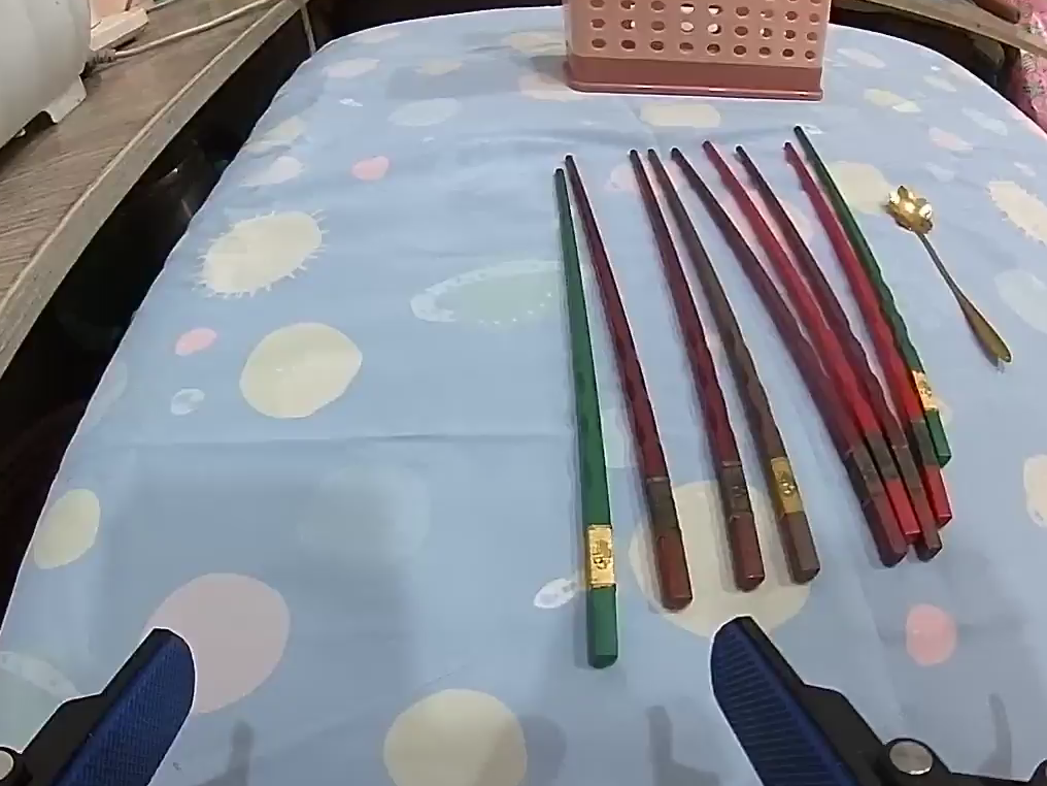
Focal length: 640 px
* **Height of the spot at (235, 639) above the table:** 0.0 inches
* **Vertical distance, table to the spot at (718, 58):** 1.0 inches
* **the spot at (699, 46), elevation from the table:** 1.3 inches
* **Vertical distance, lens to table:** 6.4 inches
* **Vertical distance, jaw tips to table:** 1.6 inches
